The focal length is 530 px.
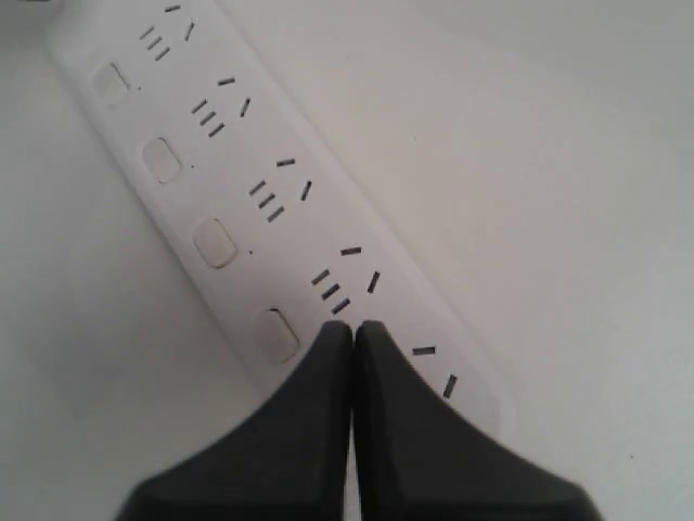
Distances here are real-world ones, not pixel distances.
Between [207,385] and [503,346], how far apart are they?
0.379 feet

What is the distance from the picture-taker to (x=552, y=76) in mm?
200

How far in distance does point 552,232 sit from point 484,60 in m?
0.071

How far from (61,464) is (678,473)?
9.15 inches

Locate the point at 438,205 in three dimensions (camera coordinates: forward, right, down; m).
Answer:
(0.204, 0.035, -0.012)

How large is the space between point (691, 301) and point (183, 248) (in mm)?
186

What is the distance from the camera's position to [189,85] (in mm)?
221

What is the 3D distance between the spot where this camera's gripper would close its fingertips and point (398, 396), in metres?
0.039

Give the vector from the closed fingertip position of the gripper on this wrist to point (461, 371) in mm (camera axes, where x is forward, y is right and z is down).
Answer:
(66, 39, 13)

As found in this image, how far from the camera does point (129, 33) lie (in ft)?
0.756

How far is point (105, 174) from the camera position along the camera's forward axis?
0.237 metres

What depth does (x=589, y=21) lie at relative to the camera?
0.653 ft

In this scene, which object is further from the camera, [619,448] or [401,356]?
[619,448]

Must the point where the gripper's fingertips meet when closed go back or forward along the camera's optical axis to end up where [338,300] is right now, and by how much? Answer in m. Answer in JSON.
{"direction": "forward", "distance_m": 0.074}

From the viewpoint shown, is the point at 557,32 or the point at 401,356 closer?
the point at 401,356

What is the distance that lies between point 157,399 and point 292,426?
0.164 m

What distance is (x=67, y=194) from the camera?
23.9 cm

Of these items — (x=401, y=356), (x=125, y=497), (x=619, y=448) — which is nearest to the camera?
(x=401, y=356)

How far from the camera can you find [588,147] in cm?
19.4

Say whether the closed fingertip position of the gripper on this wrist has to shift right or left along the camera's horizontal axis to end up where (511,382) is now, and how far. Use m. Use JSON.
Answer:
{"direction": "right", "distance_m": 0.057}

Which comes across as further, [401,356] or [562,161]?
[562,161]

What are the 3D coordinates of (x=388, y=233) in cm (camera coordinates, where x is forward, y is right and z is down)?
(20.4, 1.7, -0.1)

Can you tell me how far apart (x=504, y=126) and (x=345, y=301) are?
89 mm

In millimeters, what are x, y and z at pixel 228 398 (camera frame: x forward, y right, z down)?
(212, -46, 64)

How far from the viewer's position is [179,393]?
0.217 meters

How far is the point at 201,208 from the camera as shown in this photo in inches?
8.39

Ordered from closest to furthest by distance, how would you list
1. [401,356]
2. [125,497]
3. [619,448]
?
1. [401,356]
2. [619,448]
3. [125,497]
